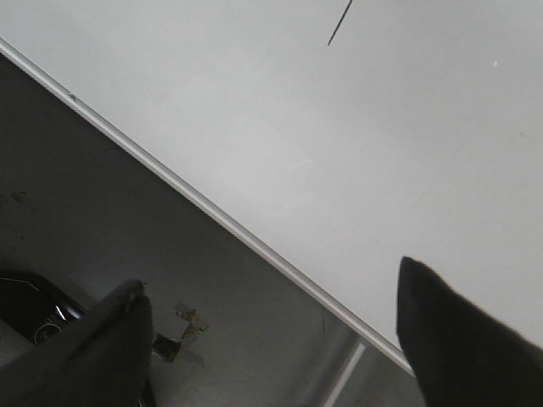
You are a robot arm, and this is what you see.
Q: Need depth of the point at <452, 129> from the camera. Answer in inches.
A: 12.7 inches
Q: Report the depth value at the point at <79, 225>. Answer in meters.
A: 1.090 meters
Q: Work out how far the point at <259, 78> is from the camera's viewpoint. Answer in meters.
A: 0.370 meters
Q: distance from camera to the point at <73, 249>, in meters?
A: 1.068 meters
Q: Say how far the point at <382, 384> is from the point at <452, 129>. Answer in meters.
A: 0.966 meters
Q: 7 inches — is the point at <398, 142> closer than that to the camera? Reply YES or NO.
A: NO
